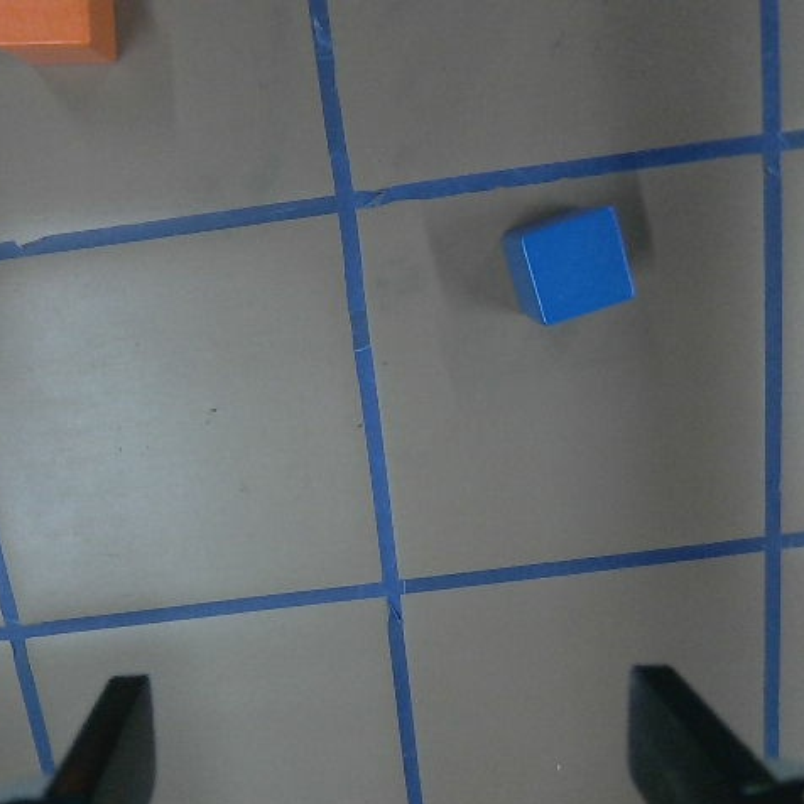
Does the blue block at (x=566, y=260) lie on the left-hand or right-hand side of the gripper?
Looks like right.
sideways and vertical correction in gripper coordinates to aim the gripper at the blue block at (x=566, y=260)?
Go 4.3 in right and 4.3 in up.
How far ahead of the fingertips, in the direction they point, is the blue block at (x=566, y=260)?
Around 9.8 in forward.
